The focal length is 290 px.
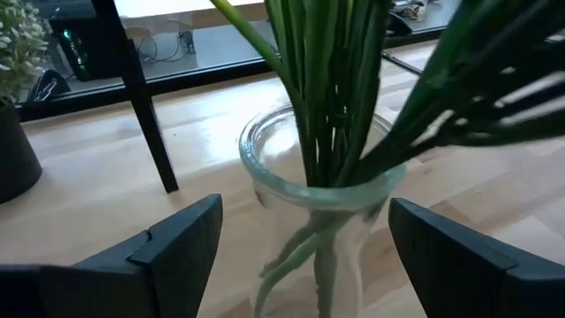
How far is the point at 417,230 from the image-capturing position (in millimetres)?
87

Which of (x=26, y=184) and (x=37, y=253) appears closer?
(x=37, y=253)

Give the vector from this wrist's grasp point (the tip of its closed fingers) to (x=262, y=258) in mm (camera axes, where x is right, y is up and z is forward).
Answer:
(-26, -51, 98)

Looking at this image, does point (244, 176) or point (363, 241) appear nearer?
point (363, 241)

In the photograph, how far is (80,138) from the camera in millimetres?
325

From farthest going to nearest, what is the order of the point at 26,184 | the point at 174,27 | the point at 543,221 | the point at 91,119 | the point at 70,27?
the point at 70,27
the point at 91,119
the point at 26,184
the point at 543,221
the point at 174,27

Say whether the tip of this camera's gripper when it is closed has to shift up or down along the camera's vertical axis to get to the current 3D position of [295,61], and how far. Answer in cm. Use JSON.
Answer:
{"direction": "up", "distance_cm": 4.9}

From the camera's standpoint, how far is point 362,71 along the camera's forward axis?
7.6 centimetres

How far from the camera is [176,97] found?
40.0 centimetres

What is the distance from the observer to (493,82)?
62 millimetres

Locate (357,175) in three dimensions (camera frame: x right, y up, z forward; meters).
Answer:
(0.023, -0.004, 0.089)

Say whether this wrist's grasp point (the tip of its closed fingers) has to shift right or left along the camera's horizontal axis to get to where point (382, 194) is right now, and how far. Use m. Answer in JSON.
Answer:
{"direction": "right", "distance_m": 0.021}

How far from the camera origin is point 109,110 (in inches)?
14.65

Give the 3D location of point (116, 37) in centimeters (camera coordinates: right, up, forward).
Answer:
(-10.1, 7.5, 17.0)

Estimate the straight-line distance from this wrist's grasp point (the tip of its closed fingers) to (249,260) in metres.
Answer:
0.12

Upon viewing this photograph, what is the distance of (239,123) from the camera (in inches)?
13.72

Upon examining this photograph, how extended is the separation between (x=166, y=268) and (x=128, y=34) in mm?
163

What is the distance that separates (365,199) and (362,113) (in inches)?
1.01

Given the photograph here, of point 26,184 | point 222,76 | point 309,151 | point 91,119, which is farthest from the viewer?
point 222,76

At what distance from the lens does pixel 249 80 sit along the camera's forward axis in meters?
0.44

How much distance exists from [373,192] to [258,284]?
0.14 metres

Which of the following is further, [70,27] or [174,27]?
[70,27]

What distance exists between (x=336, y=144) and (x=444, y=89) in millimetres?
35

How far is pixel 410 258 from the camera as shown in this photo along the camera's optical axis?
0.298 feet

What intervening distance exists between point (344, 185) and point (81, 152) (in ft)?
1.05

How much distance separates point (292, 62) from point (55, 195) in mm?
277

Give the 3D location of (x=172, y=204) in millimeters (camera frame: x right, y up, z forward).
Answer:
(-97, -37, 247)
